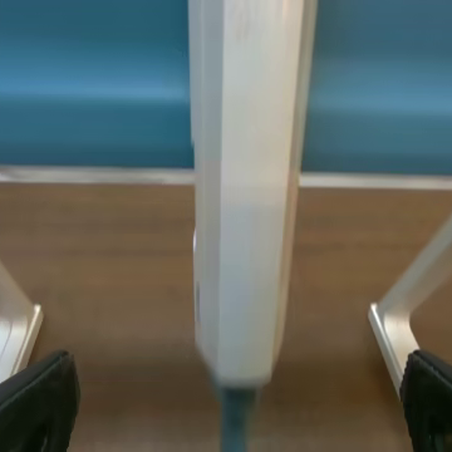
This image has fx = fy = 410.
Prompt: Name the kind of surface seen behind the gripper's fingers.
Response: A brown, wood-look surface

Prompt: In this picture, how far from the camera is the point at pixel (240, 214)? Round it.
Response: Depth: 10 cm.

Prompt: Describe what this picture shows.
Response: A blurry, pale faceted object with a narrow teal end hangs upright in the middle of the view, between the gripper's dark-tipped fingers, with a brown surface and a blue panel behind it.

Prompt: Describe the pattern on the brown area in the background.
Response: It has faint, wood-like streaks running from side to side.

